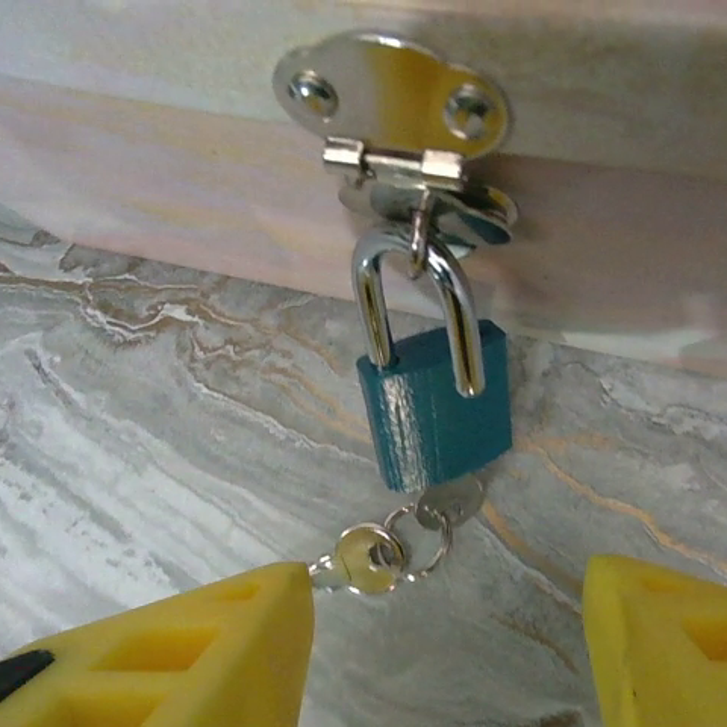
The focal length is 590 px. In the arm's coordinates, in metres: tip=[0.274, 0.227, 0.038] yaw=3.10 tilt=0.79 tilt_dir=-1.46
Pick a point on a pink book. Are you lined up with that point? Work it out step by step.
Pink book: at (712, 258)
Spot straight below the gripper: (465, 583)
Offset right in the picture ≈ 0.040 m
Offset up in the picture ≈ 0.042 m
Picture right, in the arm's axes = (cos(yaw), sin(yaw)) = (cos(3.10), sin(3.10)) = (-0.999, 0.042)
Picture up, in the arm's axes = (-sin(yaw), cos(yaw)) = (-0.042, -0.999)
Move = offset right × picture right + offset up × picture up = 0.040 × (-0.999, 0.042) + 0.042 × (-0.042, -0.999) = (-0.042, -0.040) m
Target = tip + move = (0.274, 0.227) + (-0.042, -0.040) = (0.232, 0.187) m
Distance to move = √((-0.042)² + (-0.040)²) = 0.058 m
Lined up (within 0.02 m)? 0.058 ≥ 0.02, so no
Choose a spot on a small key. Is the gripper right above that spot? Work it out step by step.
Small key: at (361, 556)
Spot straight below the gripper: (465, 583)
Offset right in the picture ≈ -0.020 m
Offset up in the picture ≈ 0.005 m
Picture right, in the arm's axes = (cos(yaw), sin(yaw)) = (cos(3.10), sin(3.10)) = (-0.999, 0.042)
Picture up, in the arm's axes = (-sin(yaw), cos(yaw)) = (-0.042, -0.999)
Move = offset right × picture right + offset up × picture up = -0.020 × (-0.999, 0.042) + 0.005 × (-0.042, -0.999) = (0.020, -0.006) m
Target = tip + move = (0.274, 0.227) + (0.020, -0.006) = (0.294, 0.221) m
Distance to move = √(0.020² + (-0.006)²) = 0.021 m
Lined up (within 0.02 m)? 0.021 ≥ 0.02, so no
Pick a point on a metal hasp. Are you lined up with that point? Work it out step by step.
Metal hasp: at (393, 99)
Spot straight below the gripper: (465, 583)
Offset right in the picture ≈ 0.003 m
Offset up in the picture ≈ 0.046 m
Picture right, in the arm's axes = (cos(yaw), sin(yaw)) = (cos(3.10), sin(3.10)) = (-0.999, 0.042)
Picture up, in the arm's axes = (-sin(yaw), cos(yaw)) = (-0.042, -0.999)
Move = offset right × picture right + offset up × picture up = 0.003 × (-0.999, 0.042) + 0.046 × (-0.042, -0.999) = (-0.005, -0.046) m
Target = tip + move = (0.274, 0.227) + (-0.005, -0.046) = (0.269, 0.181) m
Distance to move = √((-0.005)² + (-0.046)²) = 0.046 m
Lined up (within 0.02 m)? 0.046 ≥ 0.02, so no
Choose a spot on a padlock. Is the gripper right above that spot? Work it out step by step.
Padlock: at (432, 409)
Spot straight below the gripper: (465, 583)
Offset right in the picture ≈ -0.002 m
Offset up in the picture ≈ 0.029 m
Picture right, in the arm's axes = (cos(yaw), sin(yaw)) = (cos(3.10), sin(3.10)) = (-0.999, 0.042)
Picture up, in the arm's axes = (-sin(yaw), cos(yaw)) = (-0.042, -0.999)
Move = offset right × picture right + offset up × picture up = -0.002 × (-0.999, 0.042) + 0.029 × (-0.042, -0.999) = (0.001, -0.029) m
Target = tip + move = (0.274, 0.227) + (0.001, -0.029) = (0.275, 0.198) m
Distance to move = √(0.001² + (-0.029)²) = 0.029 m
Lined up (within 0.02 m)? 0.029 ≥ 0.02, so no
